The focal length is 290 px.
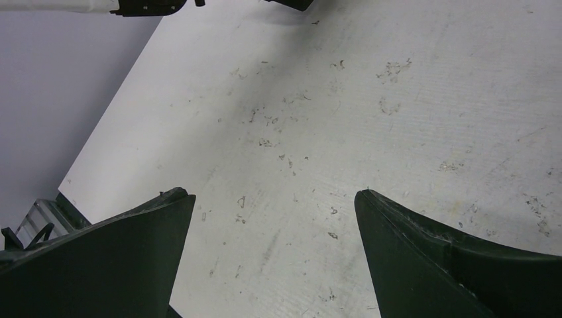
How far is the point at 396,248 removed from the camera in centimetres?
10.1

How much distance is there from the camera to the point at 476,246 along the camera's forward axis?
7.3 cm

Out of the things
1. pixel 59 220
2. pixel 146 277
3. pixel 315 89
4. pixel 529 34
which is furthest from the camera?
pixel 59 220

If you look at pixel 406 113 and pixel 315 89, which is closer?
pixel 406 113

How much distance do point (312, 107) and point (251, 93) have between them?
109 millimetres

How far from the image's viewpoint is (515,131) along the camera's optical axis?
0.24 meters

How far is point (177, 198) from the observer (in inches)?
5.08

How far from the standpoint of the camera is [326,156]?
12.43 inches

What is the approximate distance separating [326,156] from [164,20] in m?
0.58

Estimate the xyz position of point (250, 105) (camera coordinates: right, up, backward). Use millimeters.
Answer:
(-41, 75, -409)

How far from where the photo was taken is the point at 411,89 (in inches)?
11.71

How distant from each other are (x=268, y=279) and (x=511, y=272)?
0.876 feet

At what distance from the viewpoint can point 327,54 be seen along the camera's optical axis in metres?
0.38

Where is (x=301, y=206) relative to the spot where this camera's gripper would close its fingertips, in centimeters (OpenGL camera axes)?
(2.7, -3.3, -15.8)

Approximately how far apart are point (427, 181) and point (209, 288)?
256 millimetres

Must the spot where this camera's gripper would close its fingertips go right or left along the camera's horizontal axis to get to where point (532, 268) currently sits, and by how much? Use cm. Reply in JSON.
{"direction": "right", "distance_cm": 4.6}

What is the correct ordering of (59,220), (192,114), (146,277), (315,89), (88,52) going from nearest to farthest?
(146,277) → (315,89) → (192,114) → (59,220) → (88,52)

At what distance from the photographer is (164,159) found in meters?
0.46

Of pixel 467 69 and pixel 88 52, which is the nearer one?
pixel 467 69

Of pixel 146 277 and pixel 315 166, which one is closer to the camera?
pixel 146 277

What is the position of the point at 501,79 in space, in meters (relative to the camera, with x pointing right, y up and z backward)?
(0.202, 0.071, -0.258)

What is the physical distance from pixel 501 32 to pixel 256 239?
12.73 inches

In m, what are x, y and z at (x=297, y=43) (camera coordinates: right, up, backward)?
(0.027, 0.165, -0.412)

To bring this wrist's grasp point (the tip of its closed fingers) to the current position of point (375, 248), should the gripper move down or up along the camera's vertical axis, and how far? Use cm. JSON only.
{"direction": "down", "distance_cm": 2.0}

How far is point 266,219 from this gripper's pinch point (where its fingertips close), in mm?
180

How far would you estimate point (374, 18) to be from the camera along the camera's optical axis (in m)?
0.36

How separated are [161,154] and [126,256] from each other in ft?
1.35
